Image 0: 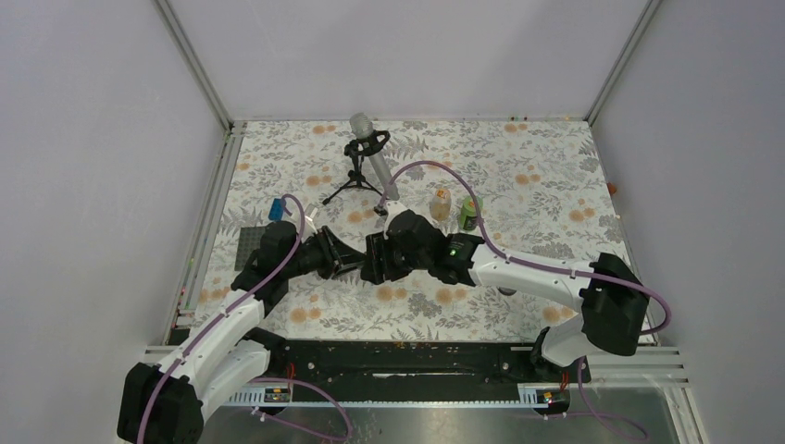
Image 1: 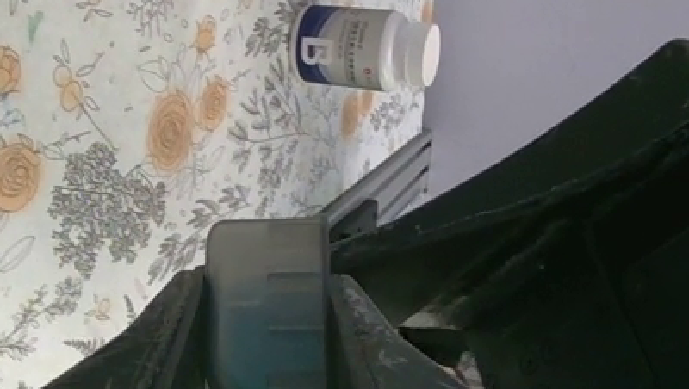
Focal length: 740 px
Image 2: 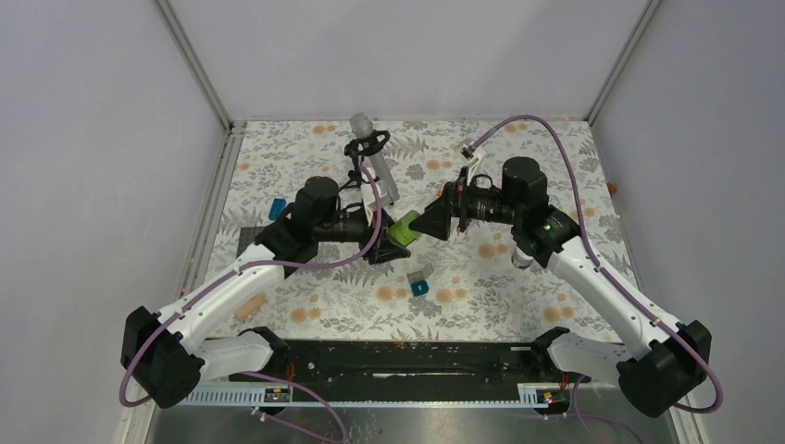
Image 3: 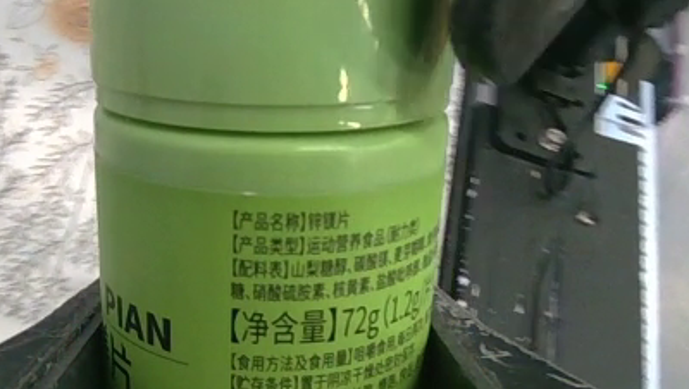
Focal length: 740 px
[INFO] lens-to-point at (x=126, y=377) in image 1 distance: 87 millimetres
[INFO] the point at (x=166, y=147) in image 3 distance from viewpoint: 83 millimetres
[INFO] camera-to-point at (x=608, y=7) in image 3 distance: 449 millimetres
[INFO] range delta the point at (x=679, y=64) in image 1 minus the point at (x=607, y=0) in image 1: -601 millimetres
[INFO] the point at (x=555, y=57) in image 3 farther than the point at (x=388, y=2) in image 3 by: 417 millimetres
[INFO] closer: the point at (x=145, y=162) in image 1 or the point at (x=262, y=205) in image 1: The point at (x=145, y=162) in image 1
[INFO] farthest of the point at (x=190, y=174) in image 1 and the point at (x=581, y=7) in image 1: The point at (x=581, y=7) in image 1
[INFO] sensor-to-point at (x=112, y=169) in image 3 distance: 90 millimetres
